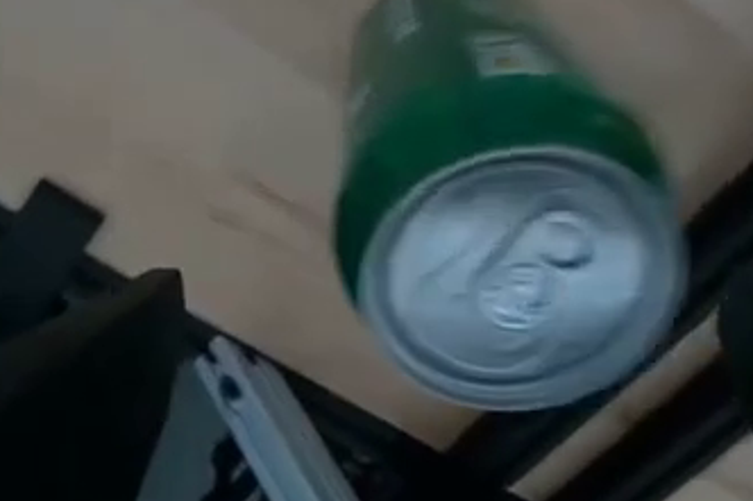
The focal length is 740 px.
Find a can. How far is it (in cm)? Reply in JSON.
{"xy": [509, 232], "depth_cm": 12.0}
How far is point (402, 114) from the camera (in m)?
0.127
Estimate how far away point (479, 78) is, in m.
0.125
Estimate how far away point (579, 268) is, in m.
0.123
